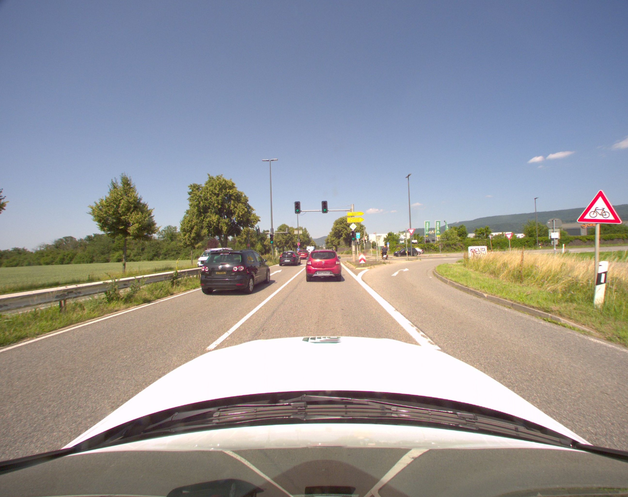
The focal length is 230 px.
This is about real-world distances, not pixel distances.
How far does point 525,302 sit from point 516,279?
4064 mm

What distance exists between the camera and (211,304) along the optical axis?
6.75 m

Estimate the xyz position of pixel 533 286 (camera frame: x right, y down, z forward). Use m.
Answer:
(7.14, 1.31, 7.81)

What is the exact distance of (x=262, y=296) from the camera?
25.6 ft

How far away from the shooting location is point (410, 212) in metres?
35.7

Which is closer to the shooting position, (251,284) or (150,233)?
(251,284)

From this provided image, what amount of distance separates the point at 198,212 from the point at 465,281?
47.7 metres

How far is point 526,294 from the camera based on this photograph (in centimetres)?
632

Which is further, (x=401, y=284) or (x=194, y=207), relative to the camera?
(x=194, y=207)

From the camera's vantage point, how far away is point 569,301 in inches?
206

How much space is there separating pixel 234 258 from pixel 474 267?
1285 cm

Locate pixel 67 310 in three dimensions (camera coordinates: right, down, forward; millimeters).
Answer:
(-5805, 1434, 5432)

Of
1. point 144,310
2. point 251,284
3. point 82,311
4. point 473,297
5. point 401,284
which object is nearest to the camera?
point 82,311

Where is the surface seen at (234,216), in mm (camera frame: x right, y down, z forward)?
(-15894, -5707, 44621)

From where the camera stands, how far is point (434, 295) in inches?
296

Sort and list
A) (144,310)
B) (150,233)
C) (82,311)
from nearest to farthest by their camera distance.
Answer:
(82,311)
(144,310)
(150,233)

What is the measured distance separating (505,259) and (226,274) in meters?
12.1

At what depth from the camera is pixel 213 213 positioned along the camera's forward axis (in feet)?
143

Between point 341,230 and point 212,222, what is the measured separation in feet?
148

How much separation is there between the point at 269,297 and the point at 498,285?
7.77 metres

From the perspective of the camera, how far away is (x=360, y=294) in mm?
7809

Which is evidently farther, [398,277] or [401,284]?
[398,277]

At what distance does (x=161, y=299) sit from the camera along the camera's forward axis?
748 cm
